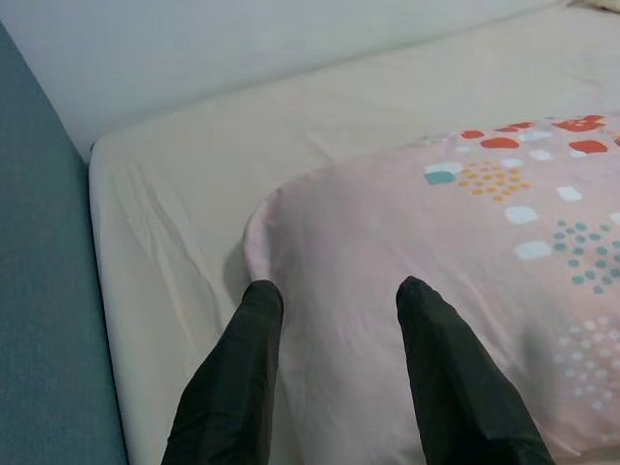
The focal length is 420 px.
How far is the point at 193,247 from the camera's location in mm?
569

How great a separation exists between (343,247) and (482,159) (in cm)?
16.2

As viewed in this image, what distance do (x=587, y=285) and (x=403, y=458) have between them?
178 mm

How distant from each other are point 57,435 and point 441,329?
1.091ft

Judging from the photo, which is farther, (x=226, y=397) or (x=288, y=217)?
(x=288, y=217)

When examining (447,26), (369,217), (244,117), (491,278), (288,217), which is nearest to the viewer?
(491,278)

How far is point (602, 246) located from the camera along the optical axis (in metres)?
0.31

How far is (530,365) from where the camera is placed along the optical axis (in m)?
0.28

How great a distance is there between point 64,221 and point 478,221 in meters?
0.47

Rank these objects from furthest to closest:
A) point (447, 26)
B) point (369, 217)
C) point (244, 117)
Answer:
1. point (447, 26)
2. point (244, 117)
3. point (369, 217)

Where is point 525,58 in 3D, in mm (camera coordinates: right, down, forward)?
(437, -353, 839)

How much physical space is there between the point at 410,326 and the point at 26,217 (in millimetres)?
424

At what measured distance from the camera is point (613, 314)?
0.29 metres

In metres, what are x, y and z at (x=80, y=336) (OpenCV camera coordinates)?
(-0.230, 0.103, 0.414)

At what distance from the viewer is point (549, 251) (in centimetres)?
31.1

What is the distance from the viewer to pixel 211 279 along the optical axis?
526 millimetres

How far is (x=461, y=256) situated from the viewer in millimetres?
320

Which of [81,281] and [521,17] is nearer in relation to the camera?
[81,281]

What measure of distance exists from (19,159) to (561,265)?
522mm

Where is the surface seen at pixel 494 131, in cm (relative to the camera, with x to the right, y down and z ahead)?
(19.7, -10.9, 44.4)

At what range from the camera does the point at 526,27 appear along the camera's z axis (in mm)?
931

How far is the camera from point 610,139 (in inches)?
15.68

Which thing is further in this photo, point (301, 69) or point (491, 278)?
point (301, 69)
